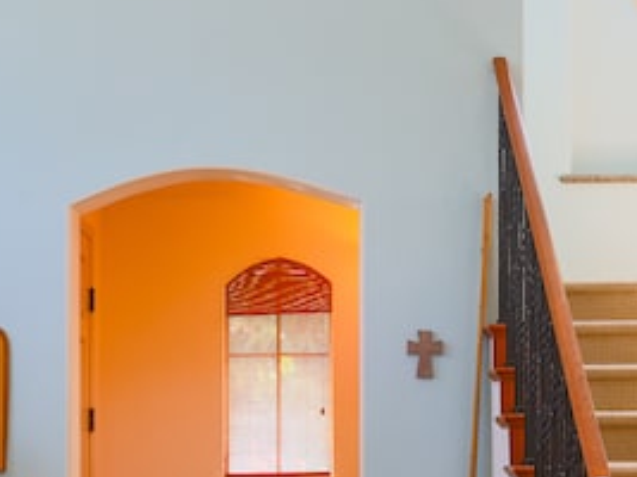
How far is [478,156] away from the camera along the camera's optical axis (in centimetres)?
674

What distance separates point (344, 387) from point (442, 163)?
6.81ft

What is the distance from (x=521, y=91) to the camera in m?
6.76

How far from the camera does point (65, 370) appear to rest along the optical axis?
6.63 meters

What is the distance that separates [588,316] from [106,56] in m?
2.35

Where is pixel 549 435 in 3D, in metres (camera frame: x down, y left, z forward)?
(0.65, -0.76, 5.22)

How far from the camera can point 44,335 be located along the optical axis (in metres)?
6.64

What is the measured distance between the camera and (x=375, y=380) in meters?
6.63

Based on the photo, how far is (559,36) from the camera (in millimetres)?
8373

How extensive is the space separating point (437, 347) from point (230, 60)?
1502 millimetres

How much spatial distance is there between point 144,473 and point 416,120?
2.73m

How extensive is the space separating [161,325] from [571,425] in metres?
3.99

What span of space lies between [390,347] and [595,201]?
2200 millimetres

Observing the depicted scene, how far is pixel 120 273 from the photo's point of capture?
8.49m

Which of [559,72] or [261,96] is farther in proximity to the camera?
[559,72]

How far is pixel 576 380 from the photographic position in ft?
15.9

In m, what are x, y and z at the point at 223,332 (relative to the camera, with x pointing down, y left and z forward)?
(0.51, 0.51, 8.49)

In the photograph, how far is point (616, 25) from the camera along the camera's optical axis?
358 inches

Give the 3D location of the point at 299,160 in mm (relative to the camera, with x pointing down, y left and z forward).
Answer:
(-329, 82, 6757)

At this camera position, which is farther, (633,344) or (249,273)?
(249,273)

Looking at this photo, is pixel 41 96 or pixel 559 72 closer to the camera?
pixel 41 96
